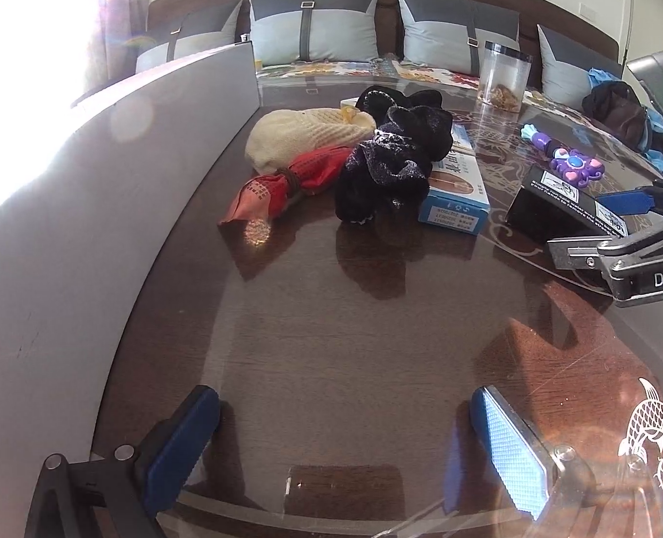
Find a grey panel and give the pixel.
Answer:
[84,200]

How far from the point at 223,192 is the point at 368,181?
0.412 ft

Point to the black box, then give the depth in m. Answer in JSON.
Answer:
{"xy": [555, 200], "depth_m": 0.148}

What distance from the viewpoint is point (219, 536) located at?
0.07 meters

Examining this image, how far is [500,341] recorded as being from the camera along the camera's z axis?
0.405 ft

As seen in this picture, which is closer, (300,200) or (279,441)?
(279,441)

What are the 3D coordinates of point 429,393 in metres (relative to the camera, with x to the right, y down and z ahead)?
(0.040, 0.050, 0.110)

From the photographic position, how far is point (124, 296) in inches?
5.30

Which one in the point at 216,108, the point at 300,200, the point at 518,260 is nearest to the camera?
the point at 518,260

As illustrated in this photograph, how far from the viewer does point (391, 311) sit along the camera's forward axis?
0.452 feet

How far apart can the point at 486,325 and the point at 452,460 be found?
0.07 metres

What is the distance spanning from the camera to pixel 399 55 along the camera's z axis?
1032mm

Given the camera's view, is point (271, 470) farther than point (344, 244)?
No

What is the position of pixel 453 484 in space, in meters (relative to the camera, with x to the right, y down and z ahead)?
(0.046, 0.079, 0.083)

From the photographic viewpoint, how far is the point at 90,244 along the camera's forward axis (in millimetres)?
108

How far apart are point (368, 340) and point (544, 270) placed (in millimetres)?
124

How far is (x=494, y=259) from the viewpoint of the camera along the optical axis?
15.9 cm

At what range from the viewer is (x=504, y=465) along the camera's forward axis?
6.7 centimetres

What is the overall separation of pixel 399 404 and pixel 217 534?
0.09 metres
